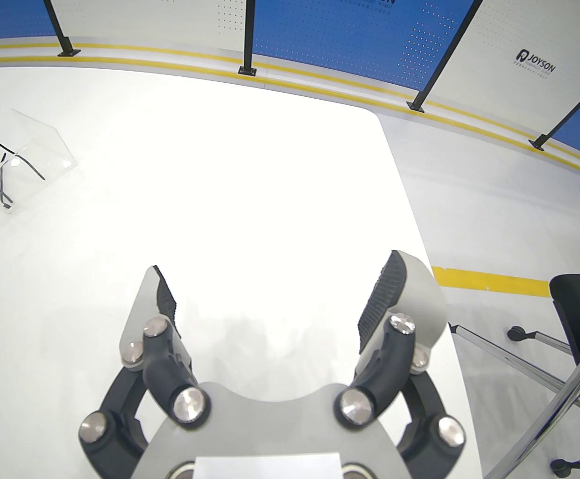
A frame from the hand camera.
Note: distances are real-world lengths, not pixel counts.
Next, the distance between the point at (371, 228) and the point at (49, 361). 12.0 inches
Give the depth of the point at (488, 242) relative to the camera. 50.7 inches
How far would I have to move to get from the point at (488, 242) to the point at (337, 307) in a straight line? 61.0 inches
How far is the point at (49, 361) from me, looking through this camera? 5.7 inches
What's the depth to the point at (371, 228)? 10.3 inches
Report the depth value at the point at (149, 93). 13.2 inches
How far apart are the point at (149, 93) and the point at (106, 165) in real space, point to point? 6.5 inches
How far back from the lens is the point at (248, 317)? 7.3 inches
